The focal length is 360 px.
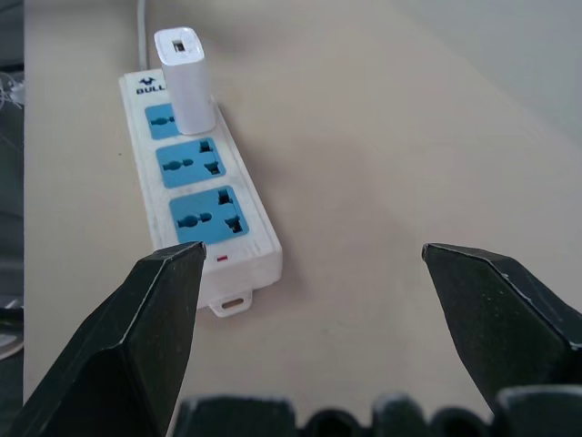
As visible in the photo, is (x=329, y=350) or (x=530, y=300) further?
(x=329, y=350)

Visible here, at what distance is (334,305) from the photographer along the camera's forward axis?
18.2 centimetres

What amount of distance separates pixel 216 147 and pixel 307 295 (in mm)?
103

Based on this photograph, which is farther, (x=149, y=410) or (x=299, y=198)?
(x=299, y=198)

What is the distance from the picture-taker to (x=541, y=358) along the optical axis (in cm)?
6.1

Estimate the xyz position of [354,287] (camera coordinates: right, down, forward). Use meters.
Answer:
(0.036, 0.037, 0.189)

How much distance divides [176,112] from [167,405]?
17.6 cm

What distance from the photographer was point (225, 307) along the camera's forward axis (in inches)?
7.17

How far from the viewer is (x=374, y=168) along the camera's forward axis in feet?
0.810

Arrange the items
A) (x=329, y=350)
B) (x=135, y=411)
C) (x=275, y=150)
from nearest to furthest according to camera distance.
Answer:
(x=135, y=411)
(x=329, y=350)
(x=275, y=150)

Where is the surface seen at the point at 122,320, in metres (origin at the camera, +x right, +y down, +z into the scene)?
(-0.028, 0.018, 0.061)

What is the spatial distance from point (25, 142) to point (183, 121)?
124mm

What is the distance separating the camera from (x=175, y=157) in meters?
0.209

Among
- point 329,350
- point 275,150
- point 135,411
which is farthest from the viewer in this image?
point 275,150

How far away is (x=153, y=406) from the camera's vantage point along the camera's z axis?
6.4 centimetres

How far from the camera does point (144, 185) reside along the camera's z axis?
0.195 meters

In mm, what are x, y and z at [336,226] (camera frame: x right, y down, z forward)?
(30, 5, 213)

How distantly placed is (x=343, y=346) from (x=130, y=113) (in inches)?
7.46

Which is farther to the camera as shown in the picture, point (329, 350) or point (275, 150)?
point (275, 150)

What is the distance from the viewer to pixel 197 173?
0.202 meters

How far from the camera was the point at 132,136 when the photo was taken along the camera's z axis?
0.217 meters

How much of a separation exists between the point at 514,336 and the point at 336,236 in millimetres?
143
